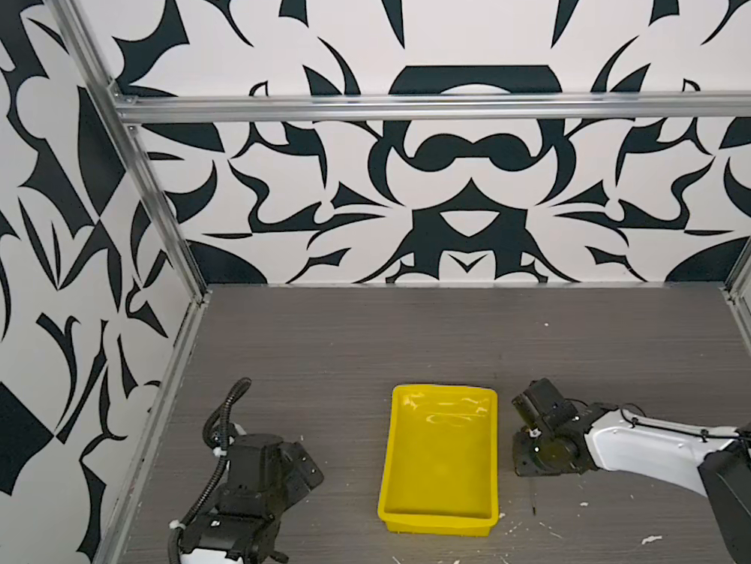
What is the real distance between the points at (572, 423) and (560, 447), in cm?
3.4
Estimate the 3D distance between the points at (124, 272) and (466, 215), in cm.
64.3
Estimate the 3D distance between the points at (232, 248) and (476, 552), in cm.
79.0
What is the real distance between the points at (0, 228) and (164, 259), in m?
0.442
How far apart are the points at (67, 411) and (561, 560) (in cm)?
78.9
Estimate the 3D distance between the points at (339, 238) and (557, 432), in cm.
67.4
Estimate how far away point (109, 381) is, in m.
0.964
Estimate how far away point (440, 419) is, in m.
1.036
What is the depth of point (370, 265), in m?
1.241
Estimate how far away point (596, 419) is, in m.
0.693
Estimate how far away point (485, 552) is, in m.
0.878
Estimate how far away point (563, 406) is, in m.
0.772
